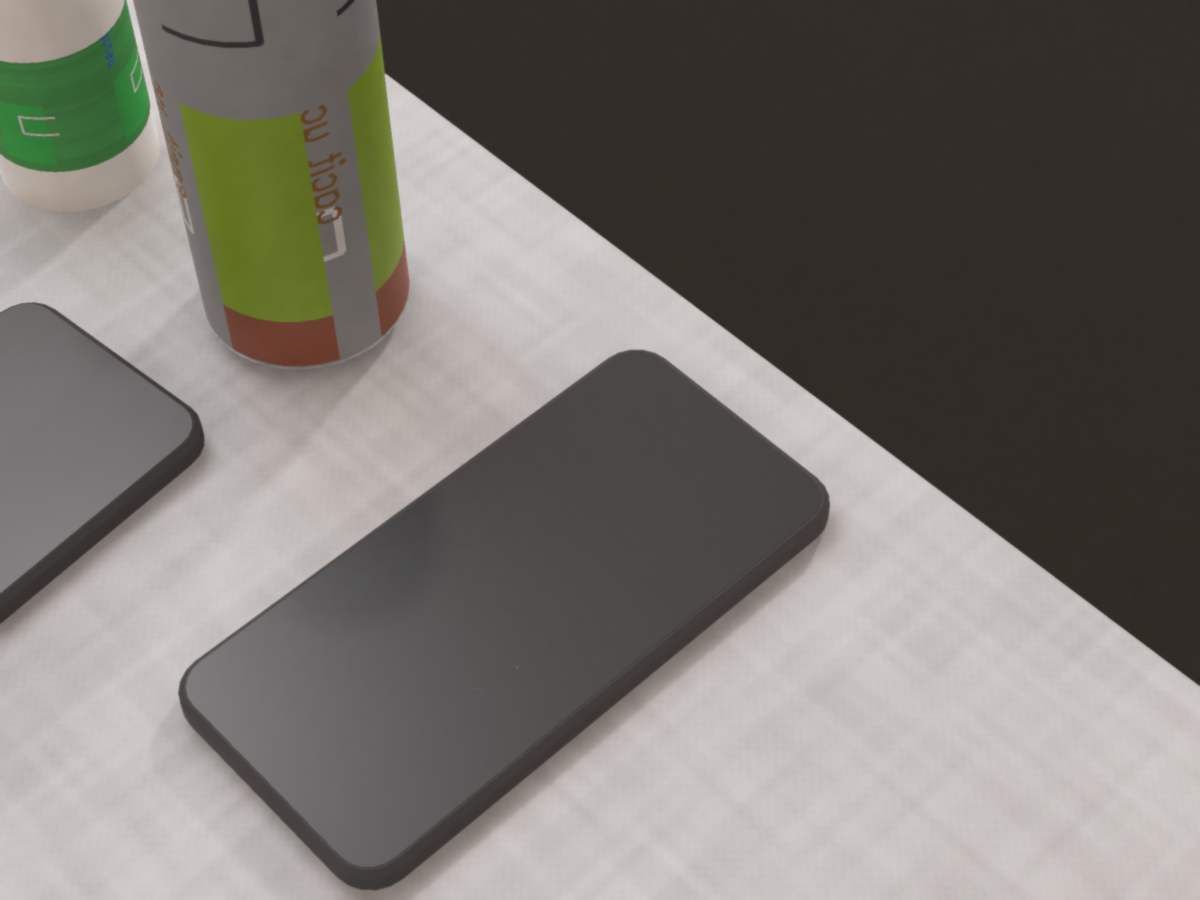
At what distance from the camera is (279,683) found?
1.624ft

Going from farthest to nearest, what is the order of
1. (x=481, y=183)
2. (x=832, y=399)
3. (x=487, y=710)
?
(x=832, y=399)
(x=481, y=183)
(x=487, y=710)

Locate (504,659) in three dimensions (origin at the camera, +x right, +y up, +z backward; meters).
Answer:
(-0.021, -0.047, -0.498)

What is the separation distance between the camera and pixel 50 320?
1.844ft

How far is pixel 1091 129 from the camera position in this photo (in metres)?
0.718

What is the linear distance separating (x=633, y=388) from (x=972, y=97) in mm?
260

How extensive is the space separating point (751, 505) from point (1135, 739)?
0.102 metres

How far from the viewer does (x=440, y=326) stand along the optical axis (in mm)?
570

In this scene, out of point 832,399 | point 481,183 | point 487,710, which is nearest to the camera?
point 487,710

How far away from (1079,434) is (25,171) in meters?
0.407

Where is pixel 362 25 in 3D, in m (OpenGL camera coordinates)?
(-0.052, 0.094, -0.489)

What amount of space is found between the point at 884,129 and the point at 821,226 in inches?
2.88

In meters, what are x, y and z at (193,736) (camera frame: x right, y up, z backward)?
(-0.091, -0.064, -0.496)

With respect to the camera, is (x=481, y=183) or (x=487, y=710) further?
(x=481, y=183)

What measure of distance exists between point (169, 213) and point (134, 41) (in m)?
0.046

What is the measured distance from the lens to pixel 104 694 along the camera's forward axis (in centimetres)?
50.3

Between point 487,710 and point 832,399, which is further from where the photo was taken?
point 832,399

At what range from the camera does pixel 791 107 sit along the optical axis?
0.835 metres

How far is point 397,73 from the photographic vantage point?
1059mm

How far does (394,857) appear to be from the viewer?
0.468 metres

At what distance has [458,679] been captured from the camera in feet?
1.624

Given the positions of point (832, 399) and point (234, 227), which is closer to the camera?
point (234, 227)

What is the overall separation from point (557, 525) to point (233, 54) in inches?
5.18
